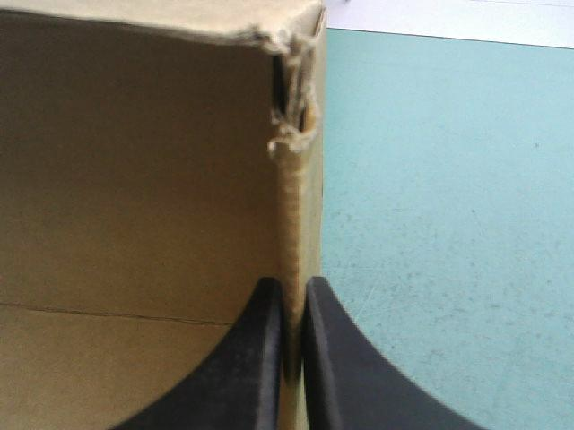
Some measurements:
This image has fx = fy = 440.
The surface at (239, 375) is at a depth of 7.4 centimeters.
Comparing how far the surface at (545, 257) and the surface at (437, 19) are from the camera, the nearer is the surface at (545, 257).
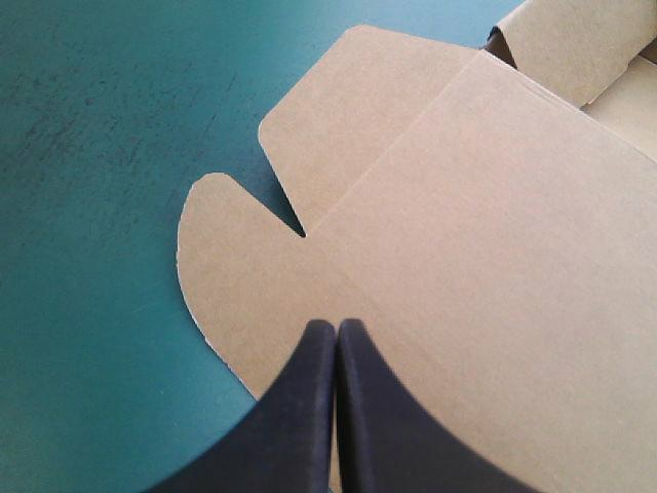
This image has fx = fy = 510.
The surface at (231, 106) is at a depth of 45.6 centimeters.
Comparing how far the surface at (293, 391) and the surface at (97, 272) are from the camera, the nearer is the surface at (293, 391).
